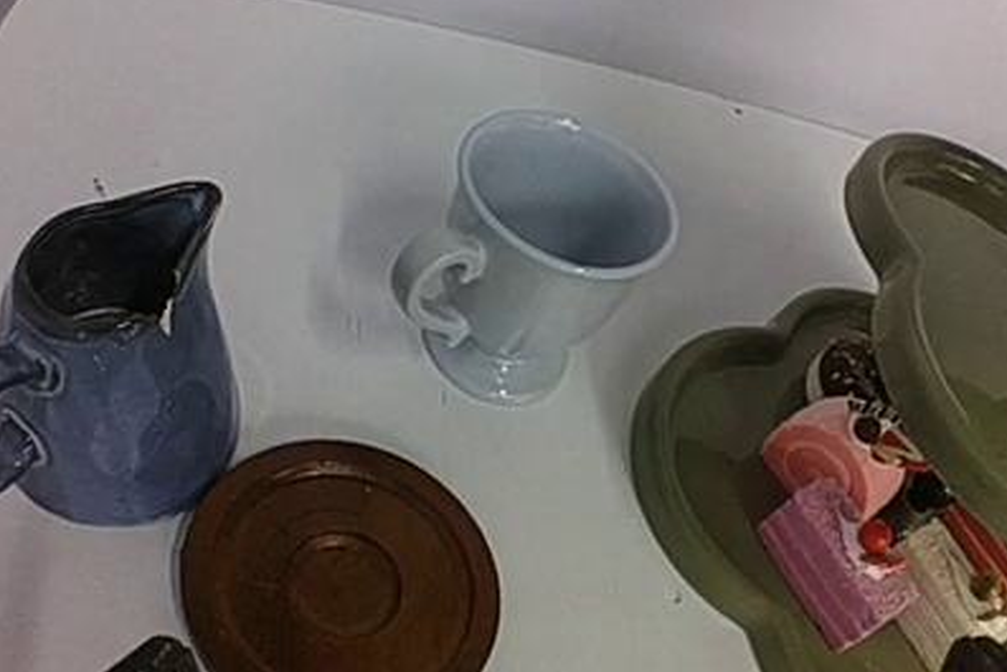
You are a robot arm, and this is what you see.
The pale mug at [559, 219] is roughly 0.074 m across.
Comparing the pale mug at [559, 219] with the brown saucer at [338, 584], the nearer to the camera is the brown saucer.
The real-world length of the pale mug at [559, 219] comes to approximately 0.116 m.
The estimated depth of the dark blue mug at [107, 376] from the camera is 0.221 m.
